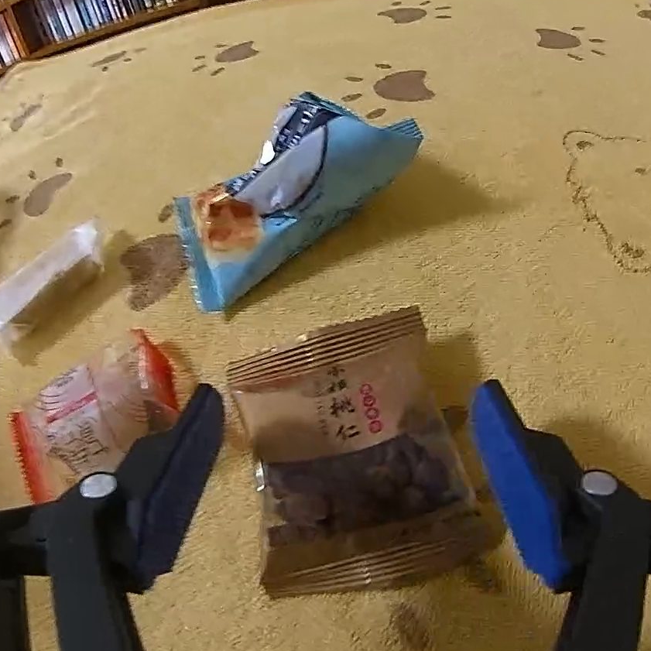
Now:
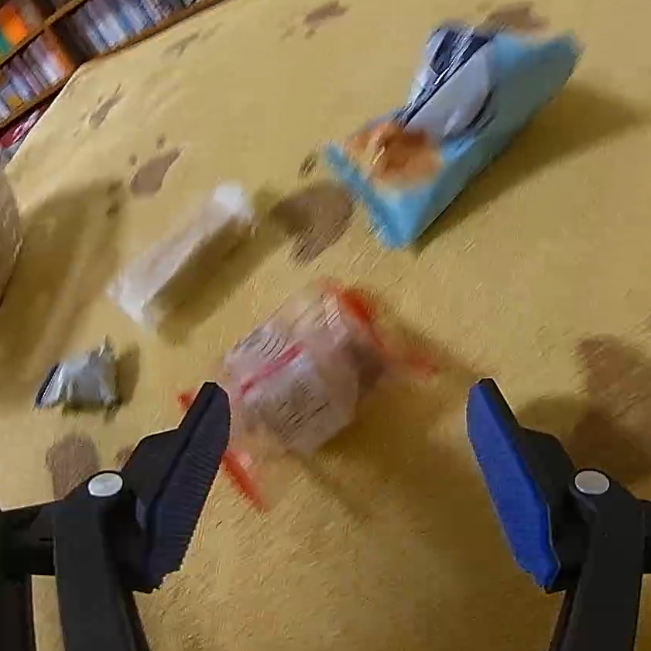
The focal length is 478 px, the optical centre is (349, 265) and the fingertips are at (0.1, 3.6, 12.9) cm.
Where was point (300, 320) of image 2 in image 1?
[111, 367]
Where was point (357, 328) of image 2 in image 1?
[154, 383]
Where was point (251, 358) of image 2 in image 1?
[60, 394]
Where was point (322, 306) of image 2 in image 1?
[136, 356]
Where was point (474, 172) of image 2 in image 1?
[296, 248]
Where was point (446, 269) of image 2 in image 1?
[247, 338]
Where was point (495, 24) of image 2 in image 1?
[377, 92]
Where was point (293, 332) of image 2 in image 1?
[97, 379]
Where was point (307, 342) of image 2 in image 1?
[101, 390]
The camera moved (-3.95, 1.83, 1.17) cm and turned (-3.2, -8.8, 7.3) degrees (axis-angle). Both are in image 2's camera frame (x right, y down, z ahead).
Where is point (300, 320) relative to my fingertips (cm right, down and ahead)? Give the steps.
In image 1: (111, 367)
Lens distortion: too large to triangulate
Depth by eye ≈ 14.1 cm
Right of the camera = (x − centre x) × depth / focal length = (300 − 349) × 14.1 / 478 = -1.4 cm
Down from the camera = (y − centre y) × depth / focal length = (320 − 265) × 14.1 / 478 = 1.6 cm
Offset = (right, down, depth) − fingertips = (-1.4, 1.6, 14.1) − (0.1, 3.6, 12.9) = (-1.5, -2.0, 1.2) cm
If I closed now, would that point be between the fingertips? no
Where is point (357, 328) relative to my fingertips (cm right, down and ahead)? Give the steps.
In image 1: (154, 383)
Lens distortion: too large to triangulate
Depth by eye ≈ 13.8 cm
Right of the camera = (x − centre x) × depth / focal length = (357 − 349) × 13.8 / 478 = 0.2 cm
Down from the camera = (y − centre y) × depth / focal length = (328 − 265) × 13.8 / 478 = 1.8 cm
Offset = (right, down, depth) − fingertips = (0.2, 1.8, 13.8) − (0.1, 3.6, 12.9) = (0.1, -1.8, 0.9) cm
If I closed now, would that point be between the fingertips? maybe
